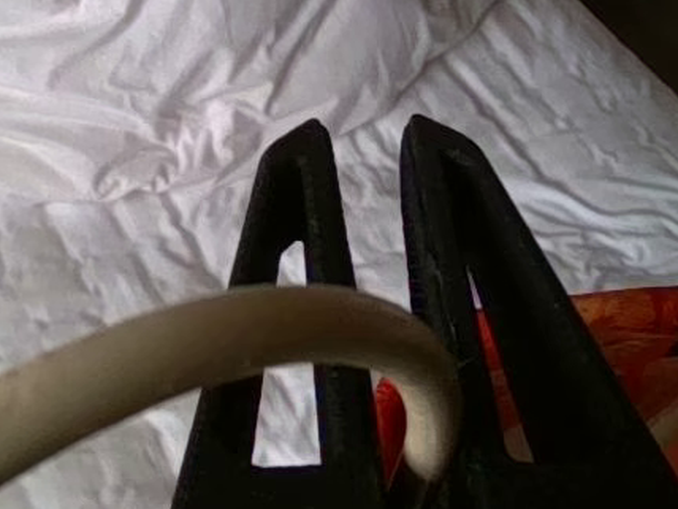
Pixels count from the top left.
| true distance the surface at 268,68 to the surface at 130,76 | 5.7 inches. |
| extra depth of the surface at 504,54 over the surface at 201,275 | 8.2 inches. |
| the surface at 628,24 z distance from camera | 87.1 inches. |
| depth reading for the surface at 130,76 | 39.8 inches. |
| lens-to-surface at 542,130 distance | 45.8 inches. |
